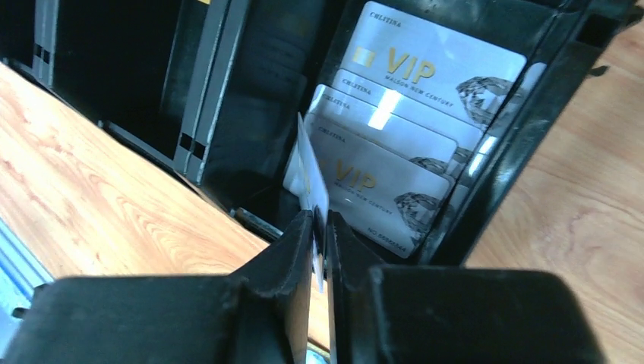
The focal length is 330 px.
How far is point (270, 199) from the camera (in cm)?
20.0
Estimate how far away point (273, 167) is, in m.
0.20
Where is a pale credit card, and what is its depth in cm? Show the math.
Position in the image: (410, 140)
Opposite edges: (314, 93), (451, 158)
Size in pixels = sqrt((451 - 314)**2 + (158 - 93)**2) = 152 px
Physical size ~ 8.6 cm
Depth = focal length * physical size / size in pixels = 330 * 8.6 / 152 = 18.7 cm
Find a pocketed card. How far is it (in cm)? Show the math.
Position in the image: (453, 71)
Opposite edges: (355, 30), (507, 93)
Size in pixels = sqrt((507 - 355)**2 + (93 - 30)**2) = 165 px
Physical size ~ 8.5 cm
Depth = focal length * physical size / size in pixels = 330 * 8.5 / 165 = 17.0 cm
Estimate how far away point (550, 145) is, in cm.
15.6
